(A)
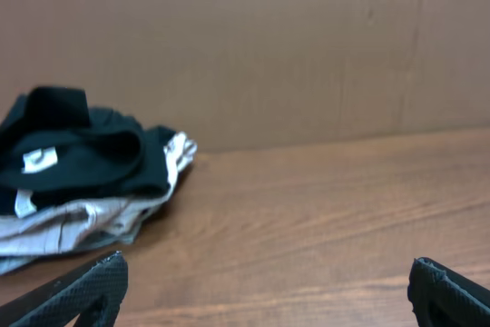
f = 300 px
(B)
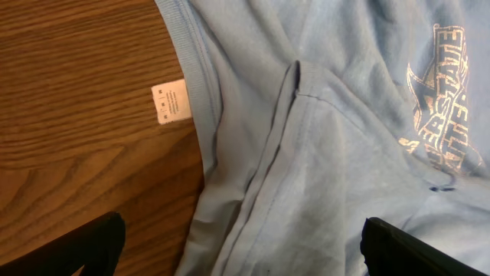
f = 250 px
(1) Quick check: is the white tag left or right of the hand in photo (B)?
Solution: left
